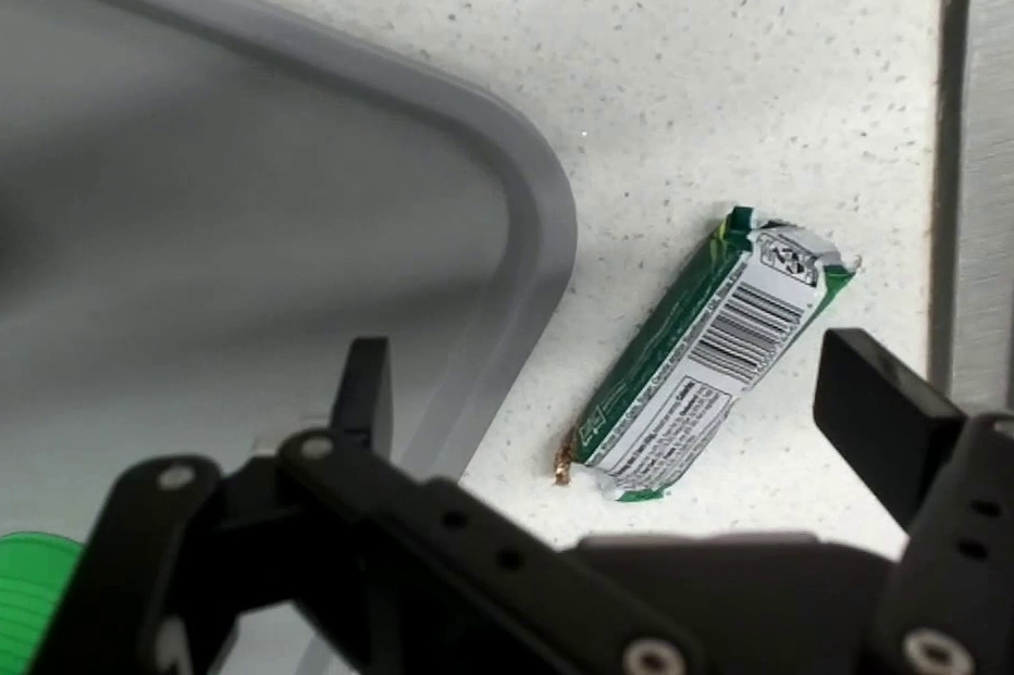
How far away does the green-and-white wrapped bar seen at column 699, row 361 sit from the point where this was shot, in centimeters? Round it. 26
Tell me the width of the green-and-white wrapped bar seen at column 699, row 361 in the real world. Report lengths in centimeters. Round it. 4
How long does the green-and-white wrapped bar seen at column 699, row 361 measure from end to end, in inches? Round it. 4
